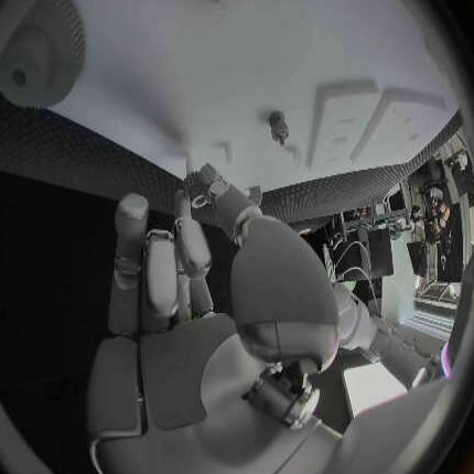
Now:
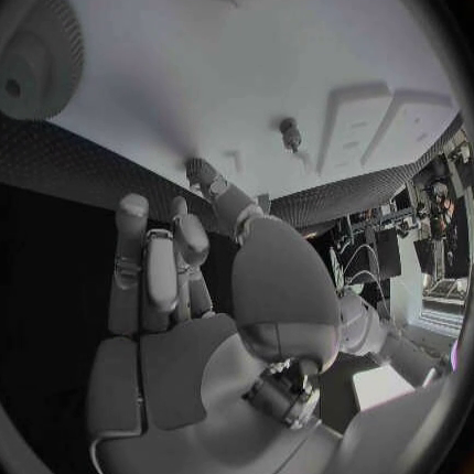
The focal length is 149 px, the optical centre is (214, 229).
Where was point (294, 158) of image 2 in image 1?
[284, 151]
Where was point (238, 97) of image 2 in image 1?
[228, 92]
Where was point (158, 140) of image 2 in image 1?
[153, 130]
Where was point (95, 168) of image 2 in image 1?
[92, 156]
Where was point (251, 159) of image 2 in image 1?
[242, 151]
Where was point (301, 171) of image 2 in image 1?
[291, 164]
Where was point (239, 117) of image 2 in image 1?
[229, 110]
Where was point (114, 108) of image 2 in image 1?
[112, 99]
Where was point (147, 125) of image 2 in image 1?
[143, 115]
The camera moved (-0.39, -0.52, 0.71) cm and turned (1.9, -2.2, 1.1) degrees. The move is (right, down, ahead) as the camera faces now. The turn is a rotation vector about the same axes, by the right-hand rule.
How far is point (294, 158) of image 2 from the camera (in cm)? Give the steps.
In image 1: (284, 151)
Lens distortion: too large to triangulate
Depth ≈ 13.8 cm
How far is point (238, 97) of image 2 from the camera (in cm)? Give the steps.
In image 1: (228, 92)
Lens distortion: too large to triangulate
Depth ≈ 7.8 cm
